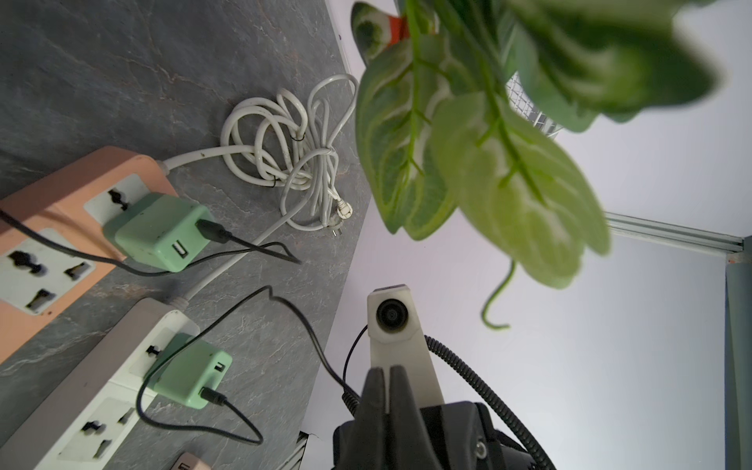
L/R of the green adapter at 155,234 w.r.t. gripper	left
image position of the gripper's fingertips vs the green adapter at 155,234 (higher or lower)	lower
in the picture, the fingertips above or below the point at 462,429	above
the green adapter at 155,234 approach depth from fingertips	7.6 centimeters
